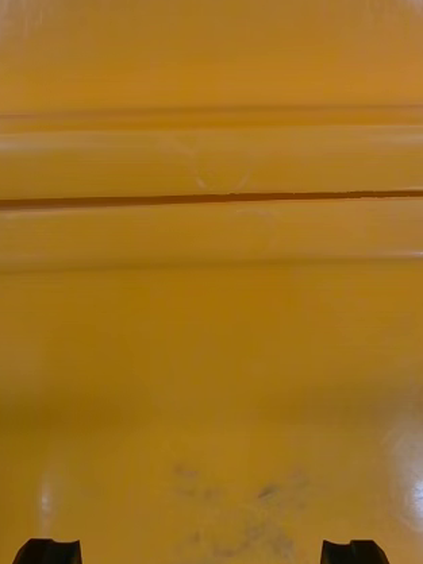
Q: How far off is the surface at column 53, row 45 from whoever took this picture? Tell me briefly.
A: From the lens, the surface at column 53, row 45 is about 16.9 cm away.
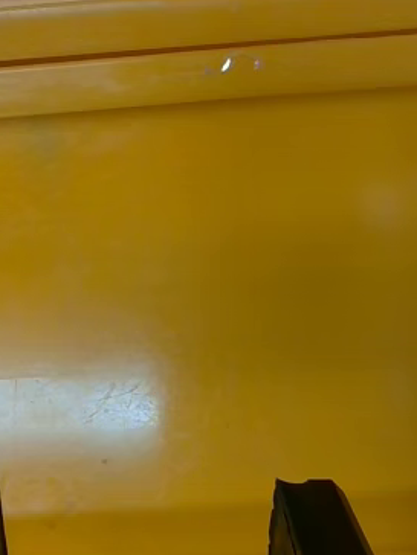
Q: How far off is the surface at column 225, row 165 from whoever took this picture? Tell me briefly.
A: From the lens, the surface at column 225, row 165 is about 25.4 cm away.
